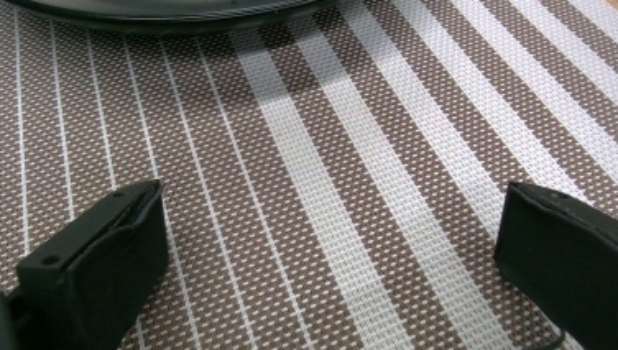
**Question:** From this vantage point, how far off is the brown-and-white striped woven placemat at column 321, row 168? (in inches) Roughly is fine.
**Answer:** Roughly 4 inches.

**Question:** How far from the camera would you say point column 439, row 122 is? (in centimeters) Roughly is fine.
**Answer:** About 12 centimeters from the camera.

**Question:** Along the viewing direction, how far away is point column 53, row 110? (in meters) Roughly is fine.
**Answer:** The depth is 0.12 meters.

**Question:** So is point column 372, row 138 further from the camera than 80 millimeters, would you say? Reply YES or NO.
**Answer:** YES

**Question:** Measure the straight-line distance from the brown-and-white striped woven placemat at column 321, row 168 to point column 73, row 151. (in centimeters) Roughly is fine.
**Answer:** Around 8 centimeters.

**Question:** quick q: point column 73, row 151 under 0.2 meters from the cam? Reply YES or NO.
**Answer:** YES

